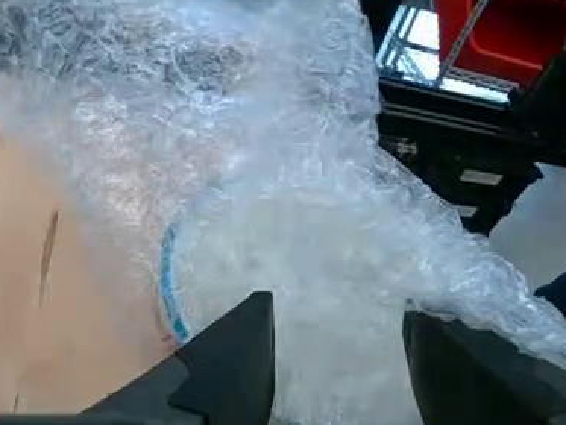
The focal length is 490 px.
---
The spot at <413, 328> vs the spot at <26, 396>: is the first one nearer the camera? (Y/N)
Y

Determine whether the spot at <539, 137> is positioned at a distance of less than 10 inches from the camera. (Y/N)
N

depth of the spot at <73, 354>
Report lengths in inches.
~7.5 inches

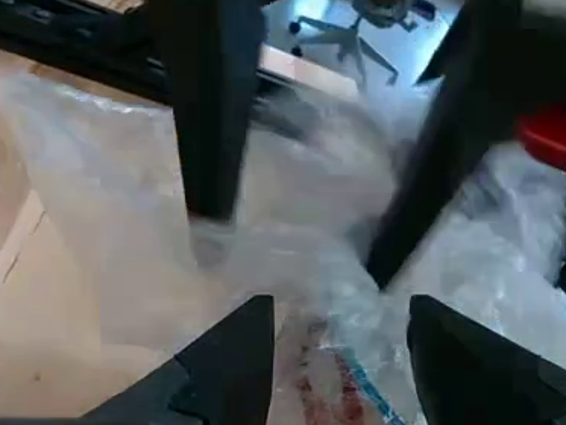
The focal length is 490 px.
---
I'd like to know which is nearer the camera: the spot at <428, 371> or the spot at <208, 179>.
the spot at <428, 371>

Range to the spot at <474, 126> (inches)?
~4.5 inches

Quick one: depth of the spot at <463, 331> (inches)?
~3.2 inches

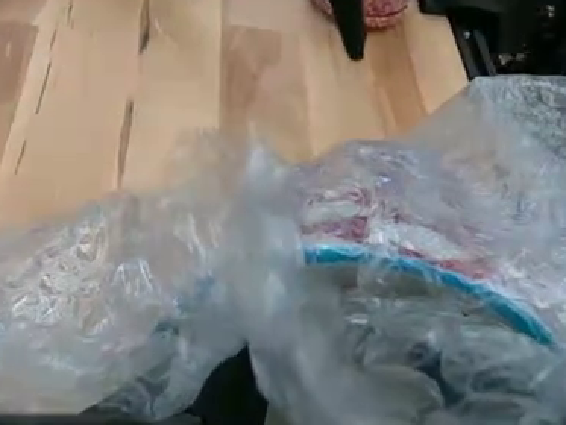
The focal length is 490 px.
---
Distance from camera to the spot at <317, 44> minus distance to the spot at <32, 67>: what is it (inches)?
~1.8 inches

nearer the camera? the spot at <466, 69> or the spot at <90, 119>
the spot at <90, 119>

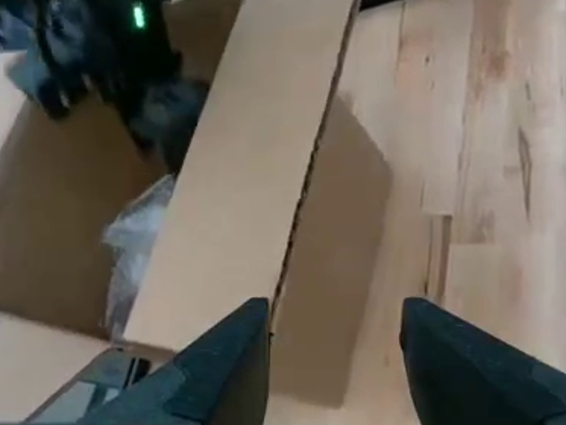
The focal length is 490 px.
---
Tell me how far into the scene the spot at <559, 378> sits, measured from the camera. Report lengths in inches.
~2.6 inches

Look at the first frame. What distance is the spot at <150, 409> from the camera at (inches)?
~2.3 inches

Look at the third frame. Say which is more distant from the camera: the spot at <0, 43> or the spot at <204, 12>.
the spot at <204, 12>

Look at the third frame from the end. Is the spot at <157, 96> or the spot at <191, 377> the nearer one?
the spot at <191, 377>

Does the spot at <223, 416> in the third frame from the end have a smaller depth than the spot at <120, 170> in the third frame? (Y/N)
Y

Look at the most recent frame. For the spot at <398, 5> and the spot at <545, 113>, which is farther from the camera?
the spot at <398, 5>

